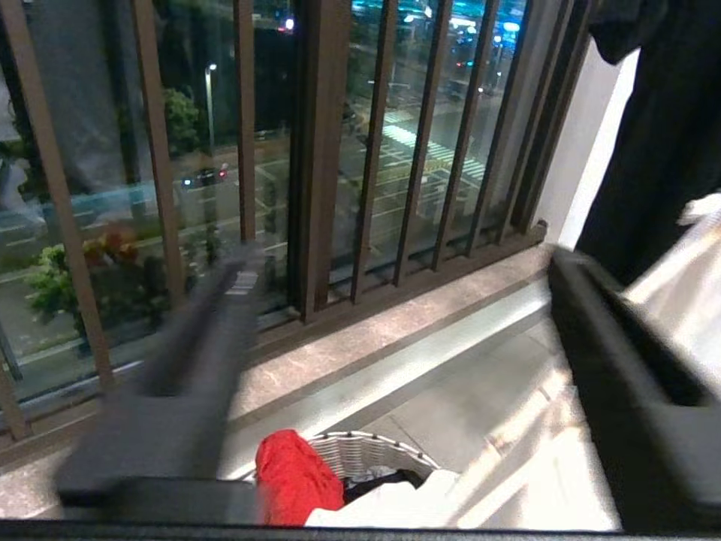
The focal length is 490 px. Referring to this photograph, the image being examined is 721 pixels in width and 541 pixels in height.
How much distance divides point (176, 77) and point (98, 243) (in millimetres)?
272

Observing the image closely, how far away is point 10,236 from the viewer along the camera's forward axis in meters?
0.647

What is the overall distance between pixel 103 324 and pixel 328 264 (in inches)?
17.07

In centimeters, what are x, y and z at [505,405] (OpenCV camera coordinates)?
(41.1, 38.3, 137.1)

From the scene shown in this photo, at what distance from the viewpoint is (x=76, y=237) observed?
2.250 feet

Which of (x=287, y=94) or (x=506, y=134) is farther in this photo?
(x=506, y=134)

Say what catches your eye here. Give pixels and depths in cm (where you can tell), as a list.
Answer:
- black garment [691, 113]
- red cloth [293, 474]: 68.3 cm

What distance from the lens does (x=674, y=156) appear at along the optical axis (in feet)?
2.187

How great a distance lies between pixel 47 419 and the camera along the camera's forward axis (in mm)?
780

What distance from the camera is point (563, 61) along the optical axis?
1194 mm

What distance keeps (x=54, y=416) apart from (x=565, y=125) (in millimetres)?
1361

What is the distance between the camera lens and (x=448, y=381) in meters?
1.427

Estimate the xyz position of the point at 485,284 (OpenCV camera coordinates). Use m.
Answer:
(0.348, 0.040, 1.358)

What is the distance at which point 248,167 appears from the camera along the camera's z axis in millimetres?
809

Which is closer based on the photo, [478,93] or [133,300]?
[133,300]

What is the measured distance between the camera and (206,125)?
754 mm

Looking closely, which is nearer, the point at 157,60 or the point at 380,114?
the point at 157,60

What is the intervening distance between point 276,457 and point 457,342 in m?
0.789
